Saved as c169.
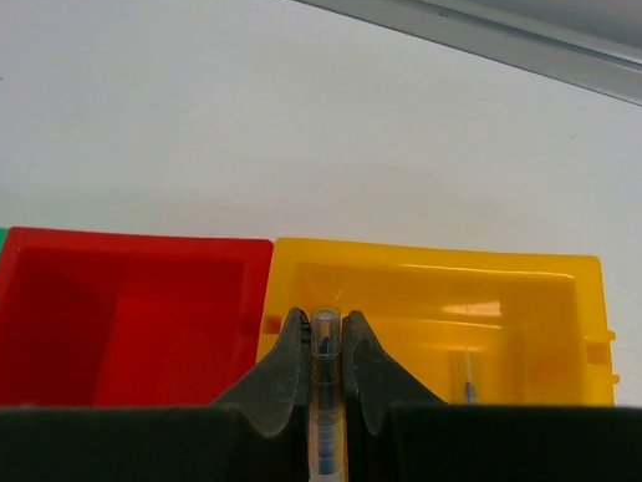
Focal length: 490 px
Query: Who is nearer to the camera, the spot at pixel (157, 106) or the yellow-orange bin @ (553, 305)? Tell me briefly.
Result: The closer one is the yellow-orange bin @ (553, 305).
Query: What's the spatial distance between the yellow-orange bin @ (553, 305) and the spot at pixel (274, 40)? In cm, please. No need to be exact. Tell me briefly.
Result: 25 centimeters or so.
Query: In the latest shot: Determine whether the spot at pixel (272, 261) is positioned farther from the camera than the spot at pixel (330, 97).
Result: No.
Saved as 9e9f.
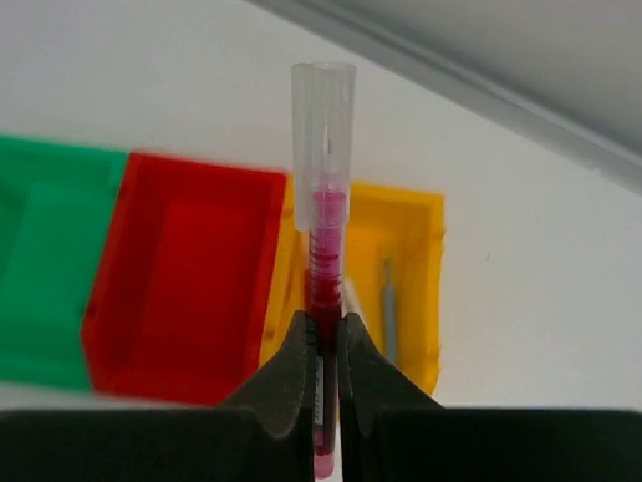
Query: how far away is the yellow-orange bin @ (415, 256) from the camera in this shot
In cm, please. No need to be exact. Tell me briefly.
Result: 39 centimeters, roughly.
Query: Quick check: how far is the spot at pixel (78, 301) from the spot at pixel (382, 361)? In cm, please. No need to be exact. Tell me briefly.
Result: My estimate is 38 centimeters.
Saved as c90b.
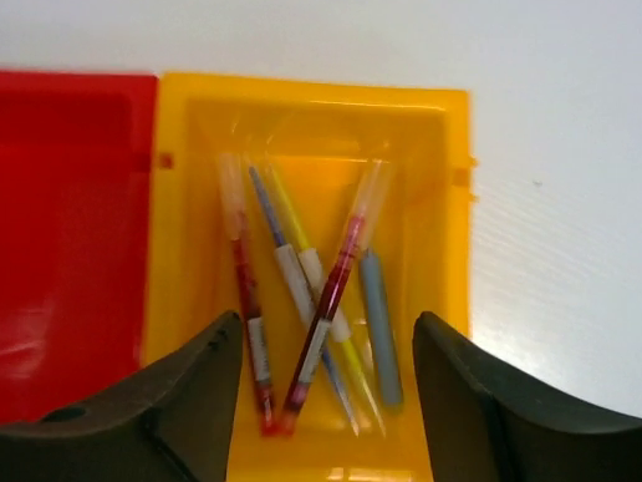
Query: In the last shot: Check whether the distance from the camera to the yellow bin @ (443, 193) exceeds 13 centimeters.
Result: Yes.
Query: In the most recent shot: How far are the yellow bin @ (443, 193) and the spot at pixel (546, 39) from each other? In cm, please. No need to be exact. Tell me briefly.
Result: Somewhere around 15 centimeters.
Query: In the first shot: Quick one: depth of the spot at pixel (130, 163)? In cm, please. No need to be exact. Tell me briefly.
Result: The depth is 32 centimeters.
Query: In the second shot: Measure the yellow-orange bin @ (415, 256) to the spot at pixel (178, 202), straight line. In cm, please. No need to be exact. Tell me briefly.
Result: Just about 21 centimeters.
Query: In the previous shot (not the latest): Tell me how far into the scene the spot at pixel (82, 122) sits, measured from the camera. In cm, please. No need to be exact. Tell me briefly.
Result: 46 centimeters, roughly.
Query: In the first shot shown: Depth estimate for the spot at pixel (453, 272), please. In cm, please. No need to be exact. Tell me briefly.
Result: Looks like 18 centimeters.
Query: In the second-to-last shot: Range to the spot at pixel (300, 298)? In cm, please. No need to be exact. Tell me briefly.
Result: The camera is 40 centimeters from the spot at pixel (300, 298).
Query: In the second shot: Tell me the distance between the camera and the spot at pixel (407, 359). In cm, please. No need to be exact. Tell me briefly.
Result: Somewhere near 36 centimeters.
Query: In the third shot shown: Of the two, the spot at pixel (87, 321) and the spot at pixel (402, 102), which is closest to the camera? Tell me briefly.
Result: The spot at pixel (402, 102) is closer to the camera.
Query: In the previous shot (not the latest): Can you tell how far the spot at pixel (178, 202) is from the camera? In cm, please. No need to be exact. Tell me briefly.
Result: Its depth is about 42 centimeters.
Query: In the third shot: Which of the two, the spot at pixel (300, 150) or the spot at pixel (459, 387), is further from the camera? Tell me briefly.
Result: I'd go with the spot at pixel (300, 150).
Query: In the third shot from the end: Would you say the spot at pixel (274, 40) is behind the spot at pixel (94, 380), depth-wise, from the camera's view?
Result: Yes.
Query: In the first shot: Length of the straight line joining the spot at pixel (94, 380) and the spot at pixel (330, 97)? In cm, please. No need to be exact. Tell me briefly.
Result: Straight line: 21 centimeters.
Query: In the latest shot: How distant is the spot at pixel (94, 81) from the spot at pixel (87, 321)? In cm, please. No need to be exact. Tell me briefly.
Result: About 12 centimeters, straight-line.
